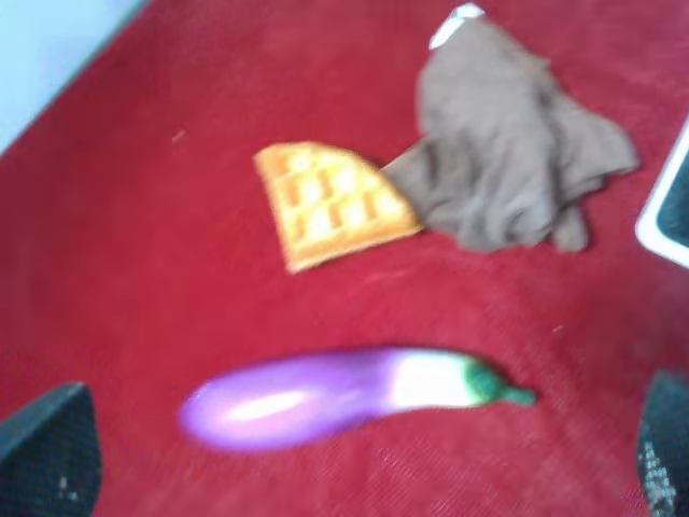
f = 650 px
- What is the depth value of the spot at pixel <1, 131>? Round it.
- Approximately 55cm.
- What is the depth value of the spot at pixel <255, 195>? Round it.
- Approximately 46cm.
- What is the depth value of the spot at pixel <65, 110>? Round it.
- Approximately 52cm.
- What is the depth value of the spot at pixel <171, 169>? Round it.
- Approximately 48cm.
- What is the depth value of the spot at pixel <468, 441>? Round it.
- Approximately 36cm.
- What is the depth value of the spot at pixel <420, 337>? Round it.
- Approximately 38cm.
